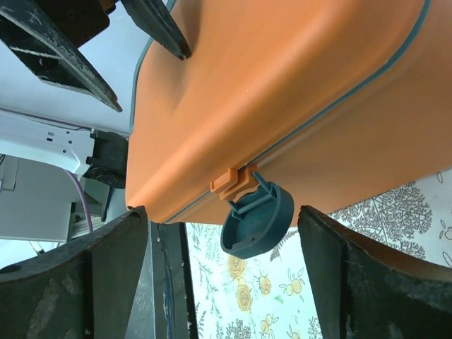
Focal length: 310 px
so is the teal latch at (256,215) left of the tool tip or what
No.

